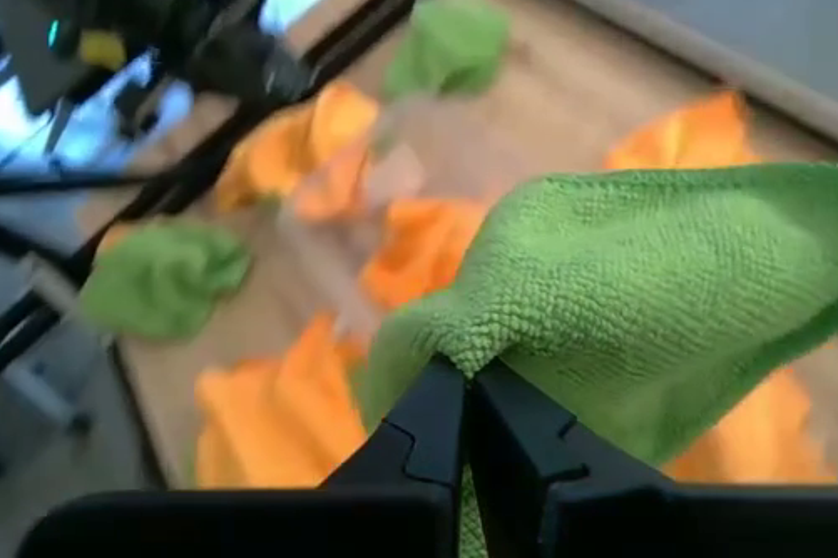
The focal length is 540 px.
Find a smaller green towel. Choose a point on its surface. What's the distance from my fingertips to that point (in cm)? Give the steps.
Where the fingertips would meet: at (472, 375), depth: about 10.9 cm
Smaller green towel: at (171, 268), depth: about 65.5 cm
Ahead = object depth - fingertip depth = 65.5 - 10.9 = 54.6 cm
Right of the fingertips: about -31.0 cm
Down from the fingertips: about -3.6 cm
Distance = sqrt(ahead^2 + right^2 + down^2) = sqrt(54.6^2 + (-31.0)^2 + (-3.6)^2) = 62.9 cm
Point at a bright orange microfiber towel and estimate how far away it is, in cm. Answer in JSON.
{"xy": [283, 430], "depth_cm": 53.1}
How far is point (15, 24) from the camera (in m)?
1.09
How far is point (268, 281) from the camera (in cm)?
68.2
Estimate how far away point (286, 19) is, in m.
0.89
